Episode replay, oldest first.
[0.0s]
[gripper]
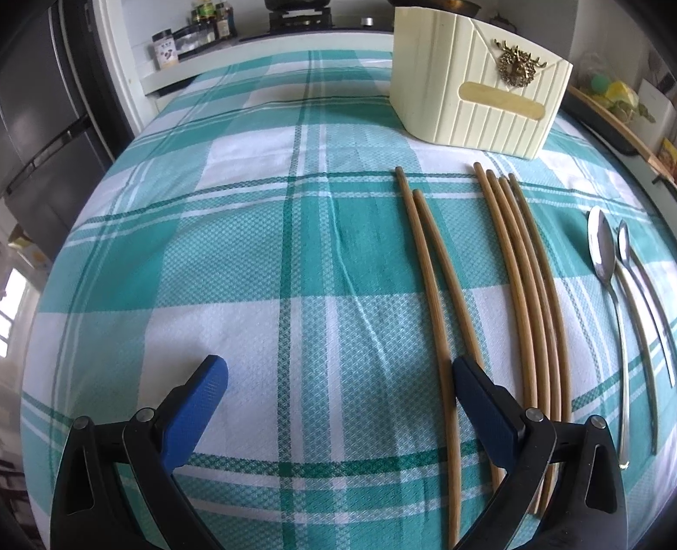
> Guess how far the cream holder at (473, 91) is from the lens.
~161 millimeters
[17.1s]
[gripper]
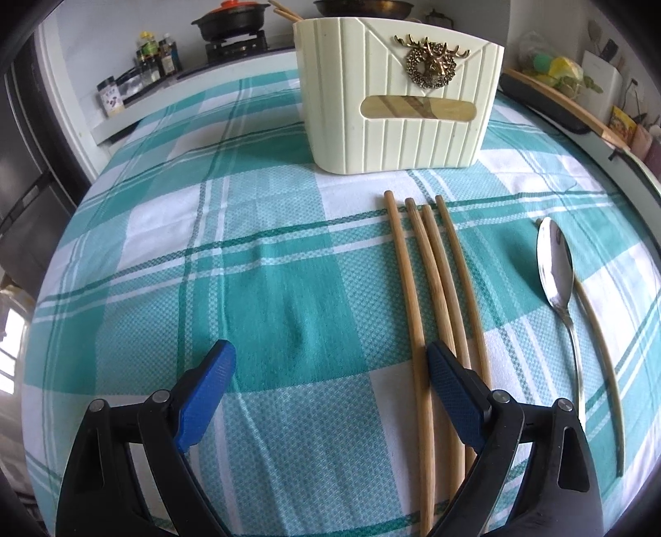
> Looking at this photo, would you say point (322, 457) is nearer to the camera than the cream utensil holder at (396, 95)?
yes
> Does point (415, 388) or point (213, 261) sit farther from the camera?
point (213, 261)
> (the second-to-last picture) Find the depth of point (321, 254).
~142 millimeters
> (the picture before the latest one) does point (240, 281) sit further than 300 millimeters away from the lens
no
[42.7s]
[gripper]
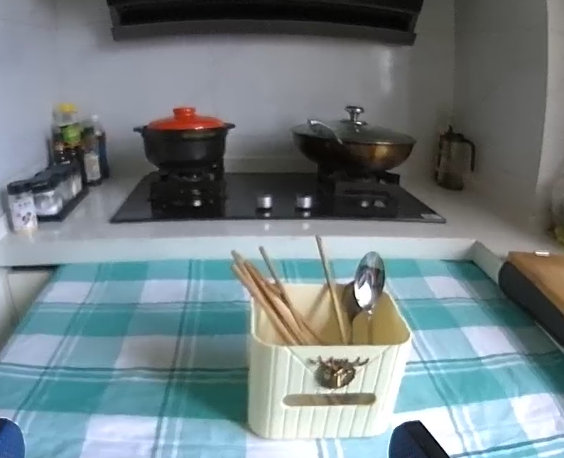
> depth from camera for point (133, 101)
~1265 millimeters
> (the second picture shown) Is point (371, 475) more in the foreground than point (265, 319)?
yes
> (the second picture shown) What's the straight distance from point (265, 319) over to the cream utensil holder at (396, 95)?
~166 millimeters
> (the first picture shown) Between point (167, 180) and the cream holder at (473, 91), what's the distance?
~273 millimeters
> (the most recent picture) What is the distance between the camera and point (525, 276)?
~716 millimeters
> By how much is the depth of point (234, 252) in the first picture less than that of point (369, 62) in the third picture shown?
1176 millimeters
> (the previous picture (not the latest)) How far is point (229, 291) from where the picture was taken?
~140 millimeters
